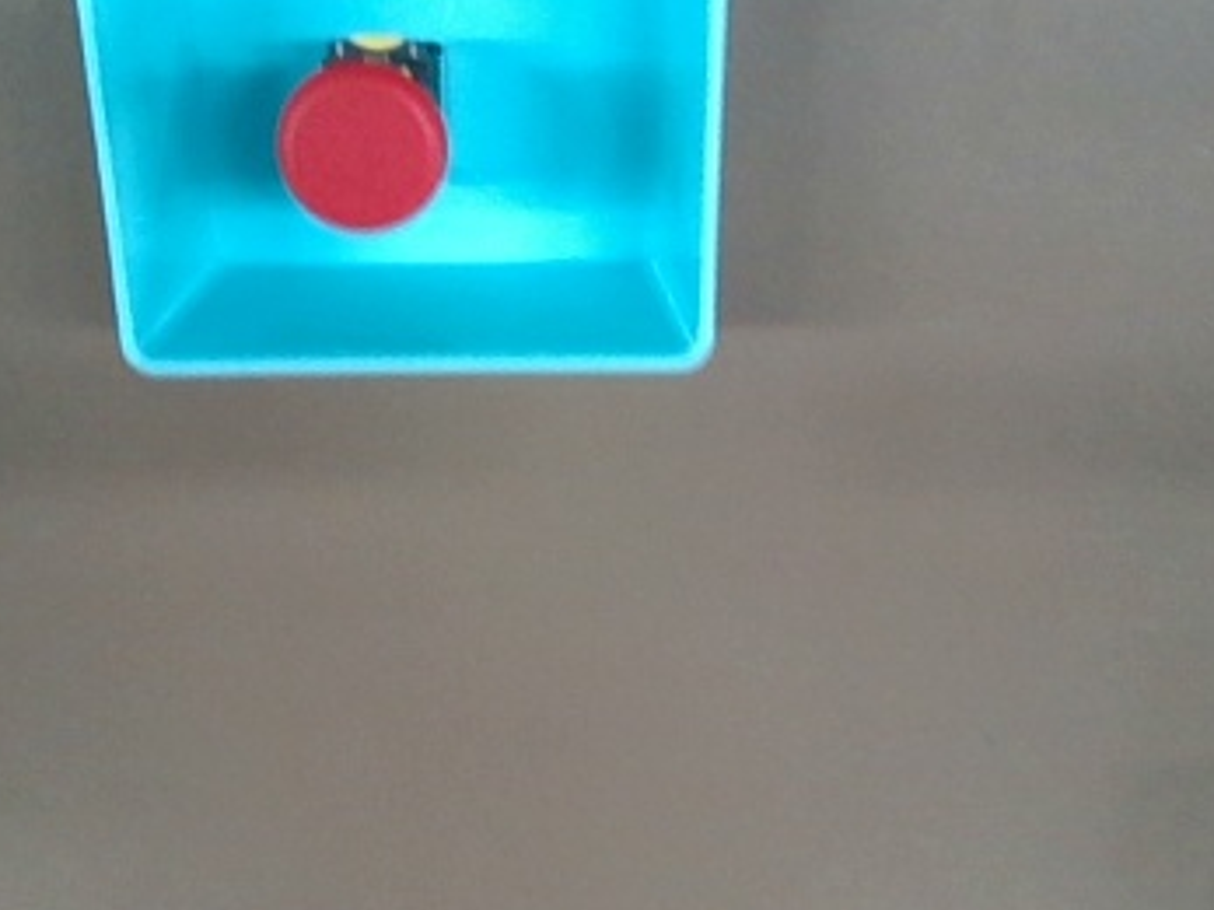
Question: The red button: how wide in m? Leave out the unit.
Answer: 0.04

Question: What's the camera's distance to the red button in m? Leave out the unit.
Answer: 0.30

